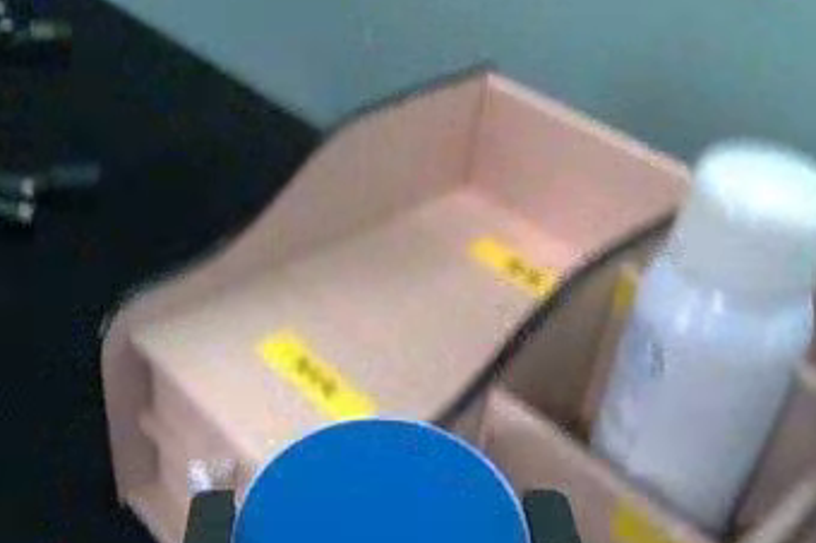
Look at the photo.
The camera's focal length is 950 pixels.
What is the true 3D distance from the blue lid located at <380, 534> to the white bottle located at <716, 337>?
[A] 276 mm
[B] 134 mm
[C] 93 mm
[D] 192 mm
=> [B] 134 mm
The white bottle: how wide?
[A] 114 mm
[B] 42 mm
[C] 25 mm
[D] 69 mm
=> [B] 42 mm
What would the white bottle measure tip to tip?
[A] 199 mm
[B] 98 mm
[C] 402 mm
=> [B] 98 mm
